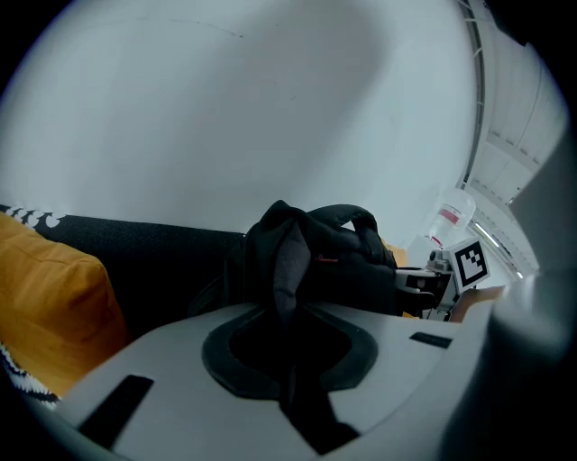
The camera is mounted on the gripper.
the surface at <164, 176> z-depth - 16 centimetres
the surface at <211, 131> depth value - 15 centimetres
the surface at <255, 139> range from camera - 18 centimetres
distance from camera to the surface at <186, 134> - 14 centimetres
closest to lens, the surface at <194, 139> or the surface at <294, 116> - the surface at <194, 139>
Distance (the surface at <211, 131>, the surface at <164, 176>) - 10 centimetres
